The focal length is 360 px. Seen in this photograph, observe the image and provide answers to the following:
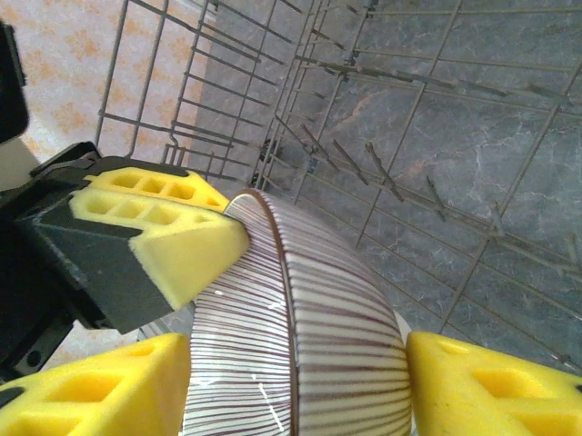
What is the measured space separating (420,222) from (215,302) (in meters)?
0.242

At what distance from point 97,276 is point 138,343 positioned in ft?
0.191

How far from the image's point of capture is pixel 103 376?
70 millimetres

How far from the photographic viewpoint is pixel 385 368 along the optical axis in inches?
3.12

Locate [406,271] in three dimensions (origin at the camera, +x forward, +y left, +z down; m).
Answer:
(0.346, -0.108, 0.055)

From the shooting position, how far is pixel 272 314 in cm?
14.9

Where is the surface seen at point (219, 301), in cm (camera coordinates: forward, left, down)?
(15.9, 3.4, 3.9)

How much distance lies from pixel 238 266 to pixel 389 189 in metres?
0.219

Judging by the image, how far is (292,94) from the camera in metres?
0.518

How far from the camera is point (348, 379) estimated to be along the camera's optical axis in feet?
0.236

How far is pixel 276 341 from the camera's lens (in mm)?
148

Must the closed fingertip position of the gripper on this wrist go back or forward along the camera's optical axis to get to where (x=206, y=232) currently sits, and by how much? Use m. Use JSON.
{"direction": "forward", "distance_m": 0.034}

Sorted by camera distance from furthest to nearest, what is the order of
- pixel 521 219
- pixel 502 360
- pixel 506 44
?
pixel 506 44
pixel 521 219
pixel 502 360

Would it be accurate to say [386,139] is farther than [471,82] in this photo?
Yes

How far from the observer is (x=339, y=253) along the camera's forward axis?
0.319 feet

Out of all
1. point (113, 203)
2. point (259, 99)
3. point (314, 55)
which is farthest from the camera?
point (259, 99)

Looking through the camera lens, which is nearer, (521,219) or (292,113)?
(521,219)

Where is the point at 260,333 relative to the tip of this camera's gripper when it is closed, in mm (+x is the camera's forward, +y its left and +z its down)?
(59, 15, 16)

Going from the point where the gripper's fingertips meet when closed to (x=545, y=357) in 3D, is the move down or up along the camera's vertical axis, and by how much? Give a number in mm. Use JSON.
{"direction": "down", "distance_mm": 68}

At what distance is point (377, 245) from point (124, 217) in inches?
11.36

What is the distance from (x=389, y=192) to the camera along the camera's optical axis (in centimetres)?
37.2

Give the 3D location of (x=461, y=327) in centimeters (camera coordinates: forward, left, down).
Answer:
(30.0, -14.2, 9.6)

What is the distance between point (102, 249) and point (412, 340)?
4.00 inches

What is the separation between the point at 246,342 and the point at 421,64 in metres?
0.332

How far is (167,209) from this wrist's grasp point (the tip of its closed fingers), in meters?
0.073

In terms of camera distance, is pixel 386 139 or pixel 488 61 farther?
pixel 386 139

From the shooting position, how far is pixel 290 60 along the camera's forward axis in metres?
0.530
